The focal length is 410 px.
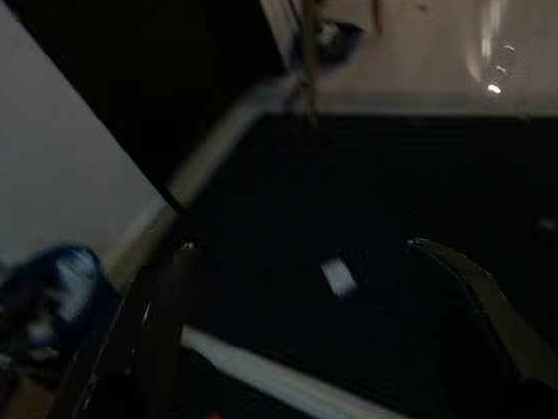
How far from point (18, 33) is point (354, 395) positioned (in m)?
1.080

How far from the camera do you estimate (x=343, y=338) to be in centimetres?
88.7

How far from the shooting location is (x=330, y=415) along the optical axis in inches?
31.53

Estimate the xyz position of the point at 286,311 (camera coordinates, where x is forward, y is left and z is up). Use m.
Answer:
(0.979, -0.017, -0.241)

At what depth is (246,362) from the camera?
3.067 feet

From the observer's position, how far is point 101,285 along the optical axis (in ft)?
3.200

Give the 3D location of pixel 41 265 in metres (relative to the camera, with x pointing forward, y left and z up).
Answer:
(1.017, 0.590, -0.138)

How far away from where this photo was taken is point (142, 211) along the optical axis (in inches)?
50.50

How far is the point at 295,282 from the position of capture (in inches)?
40.28

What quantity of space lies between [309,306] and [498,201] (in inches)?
19.63

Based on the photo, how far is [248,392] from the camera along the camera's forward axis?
35.06 inches

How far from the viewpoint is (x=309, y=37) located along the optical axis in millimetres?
1232

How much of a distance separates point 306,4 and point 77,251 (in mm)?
911

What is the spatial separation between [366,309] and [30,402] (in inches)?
26.94

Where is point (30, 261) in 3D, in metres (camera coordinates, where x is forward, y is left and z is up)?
(1.018, 0.616, -0.129)

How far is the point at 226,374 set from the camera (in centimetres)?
93.2

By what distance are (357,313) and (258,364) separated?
24.6 centimetres

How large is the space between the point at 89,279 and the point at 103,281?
0.040m
